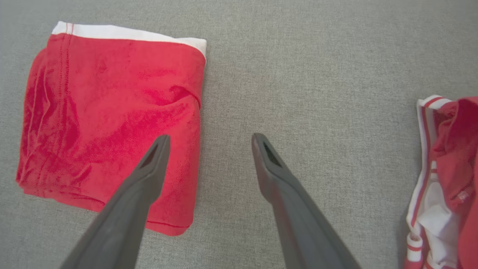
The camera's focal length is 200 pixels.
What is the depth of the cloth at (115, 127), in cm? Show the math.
Actual span: about 16.5 cm
Endpoints: (24, 117), (199, 137)
Span in the image = sqrt((199 - 24)^2 + (137 - 117)^2) = 176 px
Distance from the camera = focal length * actual span / span in the image = 200 * 16.5 / 176 = 18.8 cm
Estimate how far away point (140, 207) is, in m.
0.07
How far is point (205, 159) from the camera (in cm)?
19.7
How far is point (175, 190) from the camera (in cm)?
16.0
